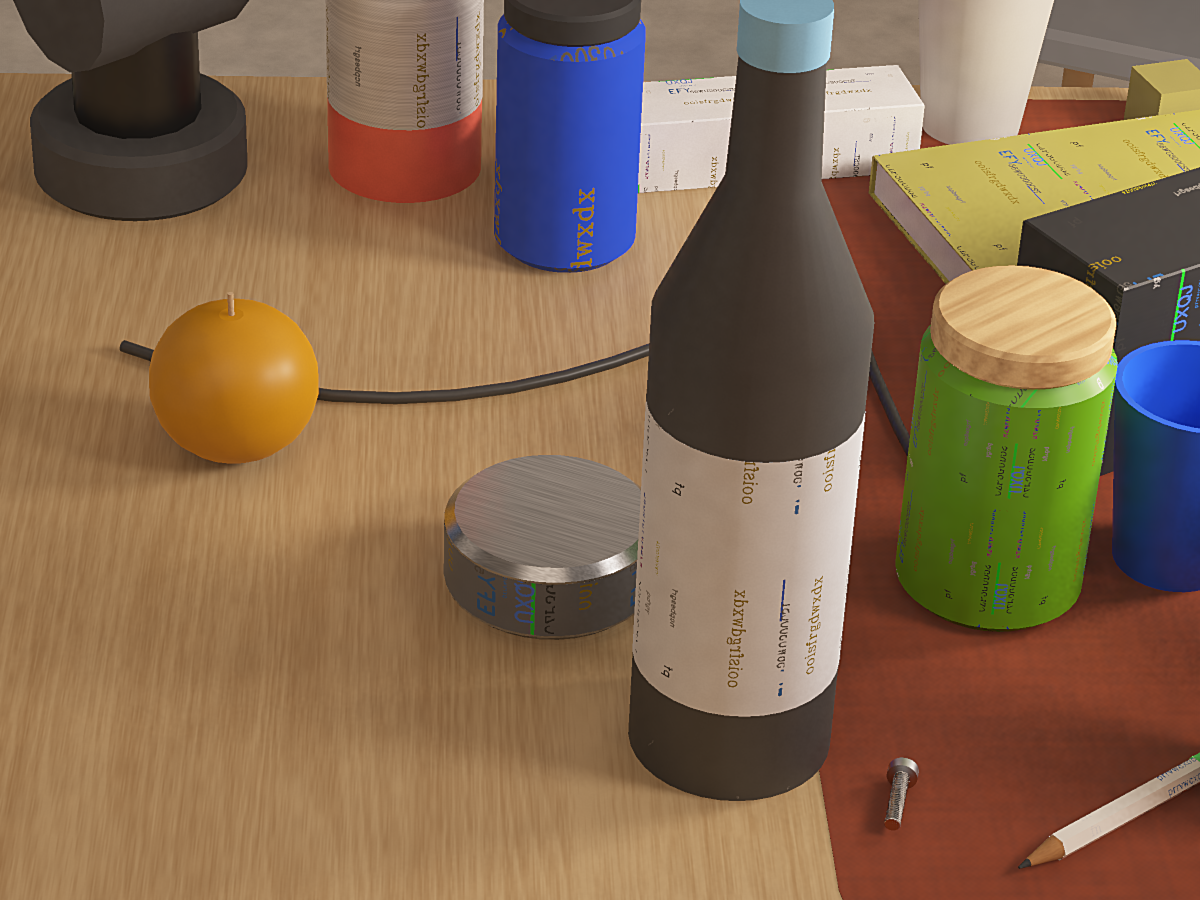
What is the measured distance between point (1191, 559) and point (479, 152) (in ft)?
1.46

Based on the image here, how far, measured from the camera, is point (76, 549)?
117.2 centimetres

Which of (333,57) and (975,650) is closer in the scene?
(975,650)

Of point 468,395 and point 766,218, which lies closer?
point 766,218

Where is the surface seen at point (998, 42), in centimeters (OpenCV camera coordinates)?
(19.8, -20.2, 144.0)

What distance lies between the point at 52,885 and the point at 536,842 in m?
0.17

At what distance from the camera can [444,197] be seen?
1420 millimetres

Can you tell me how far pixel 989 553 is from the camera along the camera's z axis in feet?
3.67

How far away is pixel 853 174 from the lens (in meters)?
1.45

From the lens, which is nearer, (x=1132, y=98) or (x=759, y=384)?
(x=759, y=384)

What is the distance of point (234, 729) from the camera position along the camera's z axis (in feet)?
3.55

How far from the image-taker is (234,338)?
1.19 m

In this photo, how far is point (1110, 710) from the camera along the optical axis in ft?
3.64

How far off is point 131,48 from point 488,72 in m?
1.78

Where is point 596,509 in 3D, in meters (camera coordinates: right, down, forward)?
(-0.001, 0.024, 1.147)

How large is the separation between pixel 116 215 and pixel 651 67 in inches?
70.85

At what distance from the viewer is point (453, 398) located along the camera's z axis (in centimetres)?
126.7
